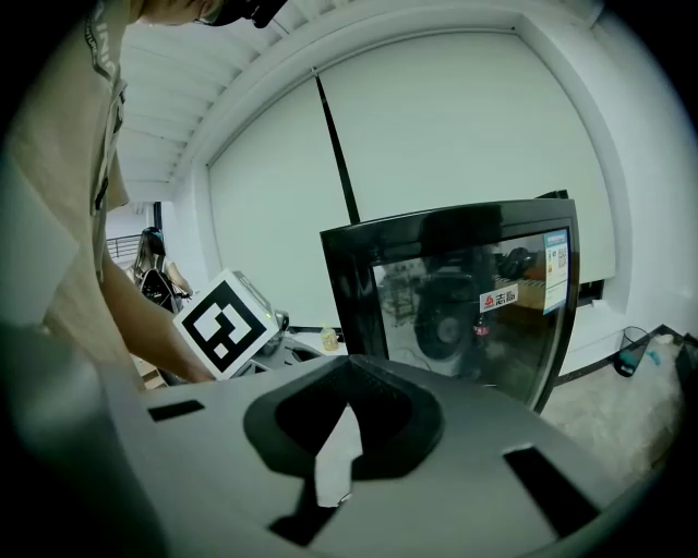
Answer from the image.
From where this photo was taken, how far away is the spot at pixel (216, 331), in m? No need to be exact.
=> Somewhere near 0.11 m.
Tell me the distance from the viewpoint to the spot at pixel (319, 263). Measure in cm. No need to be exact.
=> Around 112 cm.
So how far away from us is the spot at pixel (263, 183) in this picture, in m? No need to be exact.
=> Somewhere near 1.19 m.
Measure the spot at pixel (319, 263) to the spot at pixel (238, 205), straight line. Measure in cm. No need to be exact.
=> Looks like 109 cm.
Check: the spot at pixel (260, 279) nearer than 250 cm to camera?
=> Yes
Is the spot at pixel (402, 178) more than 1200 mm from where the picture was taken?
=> No
